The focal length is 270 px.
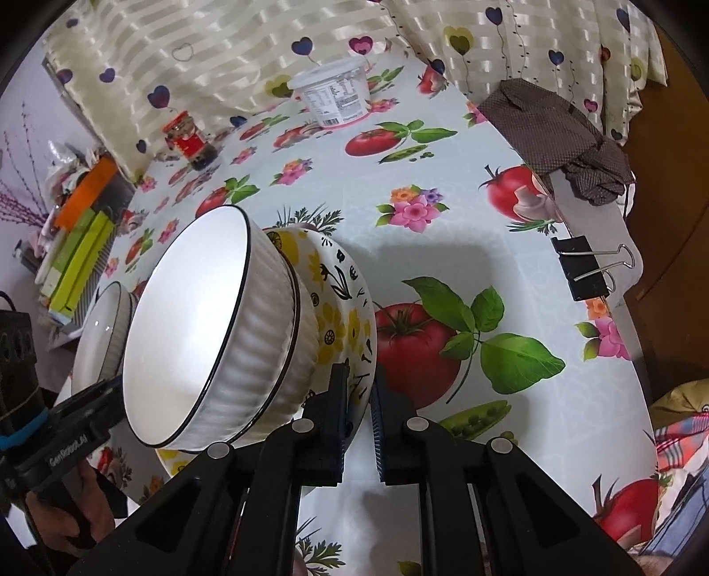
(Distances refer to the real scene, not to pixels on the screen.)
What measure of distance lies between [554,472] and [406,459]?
0.342 ft

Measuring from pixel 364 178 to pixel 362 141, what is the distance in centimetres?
8.6

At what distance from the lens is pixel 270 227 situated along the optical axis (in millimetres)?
262

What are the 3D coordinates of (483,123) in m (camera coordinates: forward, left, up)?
(0.222, -0.138, 0.190)

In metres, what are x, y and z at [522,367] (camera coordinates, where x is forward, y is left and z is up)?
(0.129, -0.095, -0.037)

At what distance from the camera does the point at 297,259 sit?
0.154m

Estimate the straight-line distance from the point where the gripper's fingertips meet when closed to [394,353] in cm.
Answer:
3.9

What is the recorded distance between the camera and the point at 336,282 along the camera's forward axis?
0.447ft

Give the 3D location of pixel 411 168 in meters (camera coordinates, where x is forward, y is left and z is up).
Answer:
(0.237, -0.055, 0.128)

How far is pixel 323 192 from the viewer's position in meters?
0.261

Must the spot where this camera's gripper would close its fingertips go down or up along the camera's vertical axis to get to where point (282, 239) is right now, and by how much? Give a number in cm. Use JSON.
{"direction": "up", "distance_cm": 7.4}

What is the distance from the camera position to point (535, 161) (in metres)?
0.383

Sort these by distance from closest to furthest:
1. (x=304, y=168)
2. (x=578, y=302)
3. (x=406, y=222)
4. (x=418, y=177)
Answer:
(x=578, y=302) → (x=406, y=222) → (x=418, y=177) → (x=304, y=168)

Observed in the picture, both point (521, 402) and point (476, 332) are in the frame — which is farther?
point (476, 332)

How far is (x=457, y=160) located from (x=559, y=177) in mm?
372

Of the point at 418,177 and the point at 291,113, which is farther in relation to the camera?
the point at 291,113

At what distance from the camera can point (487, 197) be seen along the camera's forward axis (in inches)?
7.55

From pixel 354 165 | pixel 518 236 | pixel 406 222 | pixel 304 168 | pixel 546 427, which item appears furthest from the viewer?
pixel 304 168

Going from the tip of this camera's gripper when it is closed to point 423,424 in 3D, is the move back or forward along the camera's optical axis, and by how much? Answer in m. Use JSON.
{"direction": "back", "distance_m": 0.053}

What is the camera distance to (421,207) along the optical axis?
0.209 m

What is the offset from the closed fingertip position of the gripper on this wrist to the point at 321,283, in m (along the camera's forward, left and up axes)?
(0.012, 0.018, 0.045)

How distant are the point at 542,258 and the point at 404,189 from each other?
5.13 inches

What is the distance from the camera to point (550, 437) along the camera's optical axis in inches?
4.09

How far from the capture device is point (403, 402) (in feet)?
0.295

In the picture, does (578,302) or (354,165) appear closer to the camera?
(578,302)

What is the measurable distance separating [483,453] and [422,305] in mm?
114

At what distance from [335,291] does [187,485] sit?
0.107 m
